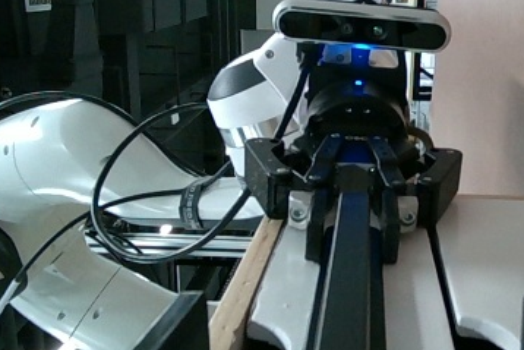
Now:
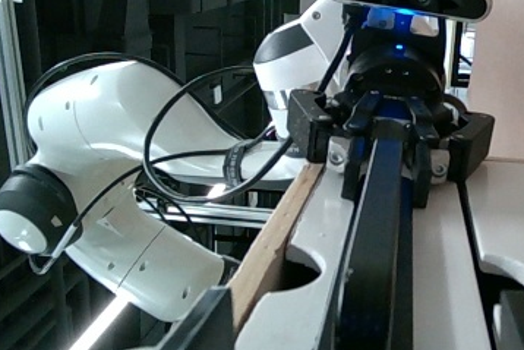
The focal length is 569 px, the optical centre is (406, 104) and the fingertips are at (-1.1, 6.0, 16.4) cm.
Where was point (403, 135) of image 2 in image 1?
[368, 182]
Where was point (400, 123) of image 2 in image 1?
[364, 168]
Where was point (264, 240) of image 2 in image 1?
[221, 319]
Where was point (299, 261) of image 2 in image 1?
[262, 338]
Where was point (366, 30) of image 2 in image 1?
[323, 66]
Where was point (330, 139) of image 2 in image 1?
[290, 194]
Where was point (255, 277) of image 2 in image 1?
out of view
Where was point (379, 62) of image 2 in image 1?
[339, 101]
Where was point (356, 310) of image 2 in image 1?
out of view
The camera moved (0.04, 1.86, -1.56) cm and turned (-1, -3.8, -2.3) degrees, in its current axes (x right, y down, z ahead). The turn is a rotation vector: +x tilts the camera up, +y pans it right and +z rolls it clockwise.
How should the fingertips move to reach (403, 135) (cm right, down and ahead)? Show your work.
In image 1: (368, 182)
Lens distortion: small
With the camera's turn undone = (368, 182) rotated by (1, 3.8, 2.3) degrees = (403, 171)
Shift in y = 171 - 135 = 36 px
Pixels from centre = 171 - 104 = 67 px
Depth = (focal length * move down - pixels from centre * move ahead) / shift = (569 * 1.86 - 67 * (-1.56)) / 36 = (1058.34 - (-104.52)) / 36 = 1162.86 / 36 = 32.3 cm
Right of the camera = (x - centre x) * depth / focal length = (403 - 406) * 32.3 / 569 = -0.2 cm
Down from the camera = (y - centre y) * depth / focal length = (135 - 104) * 32.3 / 569 = 1.8 cm
Offset = (right, down, depth) - fingertips = (-0.2, 1.8, 32.3) - (-1.1, 6.0, 16.4) = (0.9, -4.2, 15.9) cm
If I closed now, would that point be between the fingertips? no
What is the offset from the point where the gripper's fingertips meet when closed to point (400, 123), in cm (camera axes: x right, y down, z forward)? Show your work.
In image 1: (364, 168)
Lens distortion: small
With the camera's turn undone = (364, 168) rotated by (1, 3.8, 2.3) degrees = (400, 157)
Shift in y = 157 - 123 = 34 px
Pixels from centre = 157 - 104 = 53 px
Depth = (focal length * move down - pixels from centre * move ahead) / shift = (569 * 1.86 - 53 * (-1.56)) / 34 = (1058.34 - (-82.68)) / 34 = 1141.02 / 34 = 33.6 cm
Right of the camera = (x - centre x) * depth / focal length = (400 - 406) * 33.6 / 569 = -0.4 cm
Down from the camera = (y - centre y) * depth / focal length = (123 - 104) * 33.6 / 569 = 1.1 cm
Offset = (right, down, depth) - fingertips = (-0.4, 1.1, 33.6) - (-1.1, 6.0, 16.4) = (0.7, -4.9, 17.2) cm
If I closed now, would that point be between the fingertips? no
